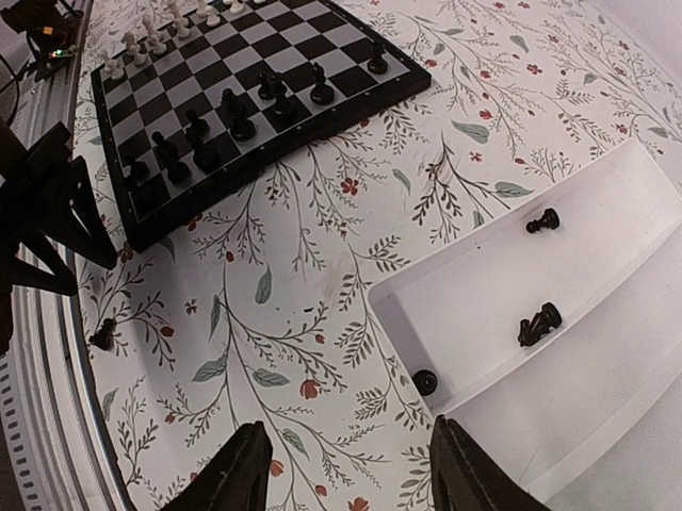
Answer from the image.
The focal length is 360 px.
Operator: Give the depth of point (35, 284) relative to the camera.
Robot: Approx. 18.7 centimeters
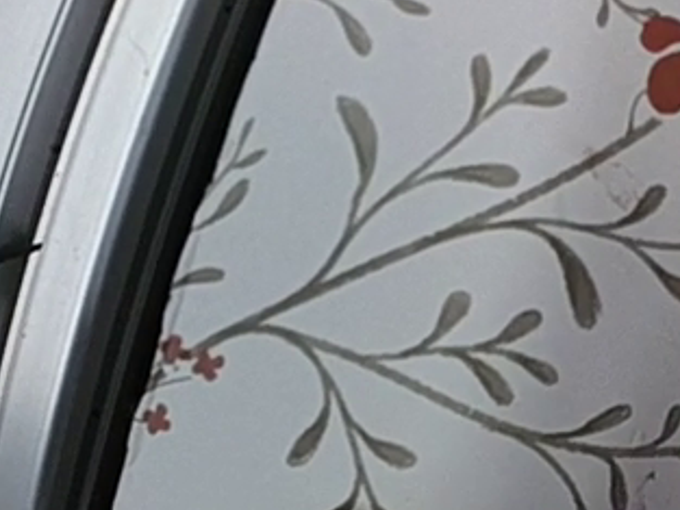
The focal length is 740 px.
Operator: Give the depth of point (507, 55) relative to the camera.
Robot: Approx. 9.3 centimeters
